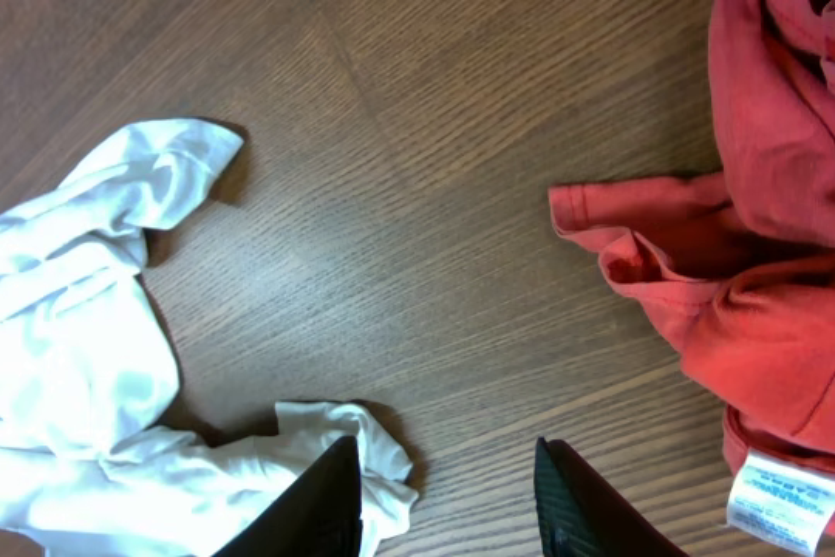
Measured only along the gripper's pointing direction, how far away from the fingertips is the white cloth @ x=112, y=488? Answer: about 17.9 centimeters
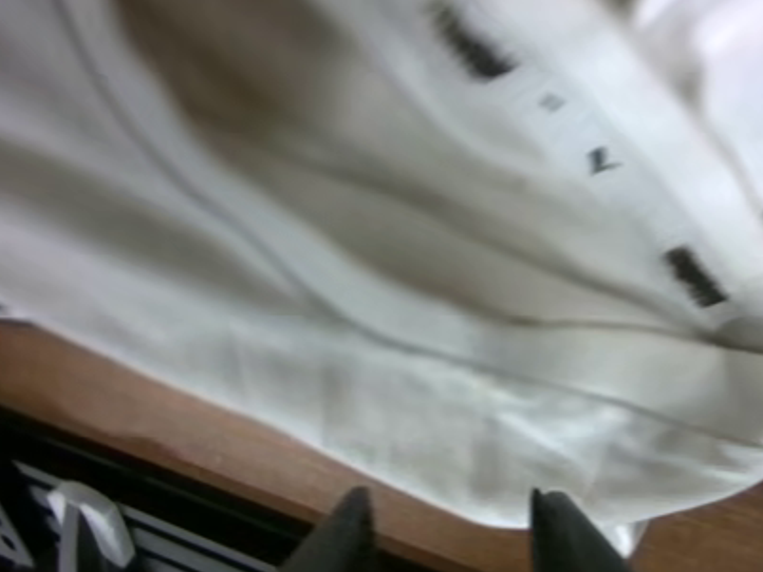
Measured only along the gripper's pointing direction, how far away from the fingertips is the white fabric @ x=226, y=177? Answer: about 6.3 centimeters
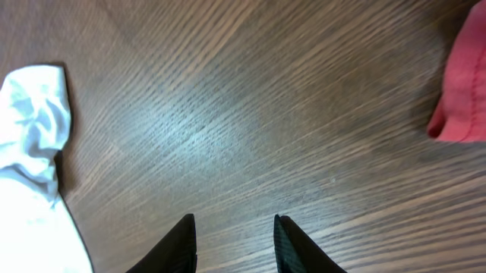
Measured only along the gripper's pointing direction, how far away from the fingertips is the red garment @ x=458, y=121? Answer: about 1.6 centimeters
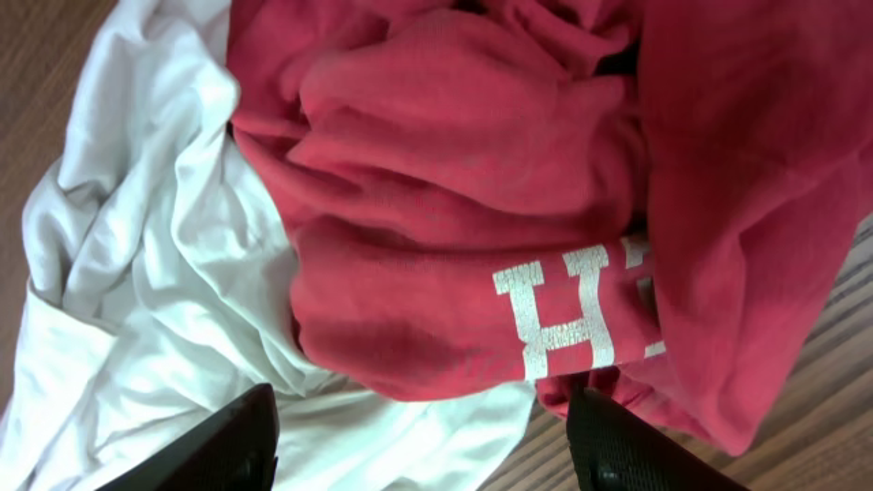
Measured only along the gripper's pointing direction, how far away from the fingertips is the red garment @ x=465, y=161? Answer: about 6.3 centimeters
